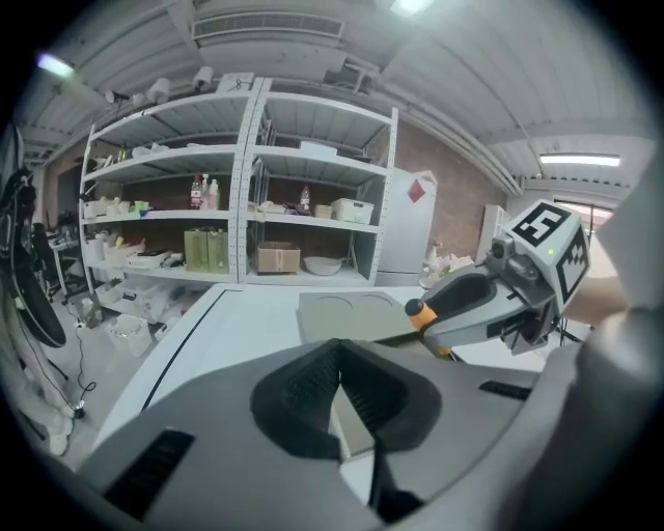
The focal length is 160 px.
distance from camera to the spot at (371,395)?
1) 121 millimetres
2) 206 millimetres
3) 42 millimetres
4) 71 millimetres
4
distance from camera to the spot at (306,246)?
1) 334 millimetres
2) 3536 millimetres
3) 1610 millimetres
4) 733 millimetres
3
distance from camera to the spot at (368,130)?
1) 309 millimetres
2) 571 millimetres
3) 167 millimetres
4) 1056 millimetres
4
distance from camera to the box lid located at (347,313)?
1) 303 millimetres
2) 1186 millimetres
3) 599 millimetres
1
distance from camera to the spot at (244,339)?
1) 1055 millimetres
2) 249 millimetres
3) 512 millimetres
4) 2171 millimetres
2
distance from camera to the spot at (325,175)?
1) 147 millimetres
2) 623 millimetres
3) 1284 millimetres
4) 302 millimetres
3
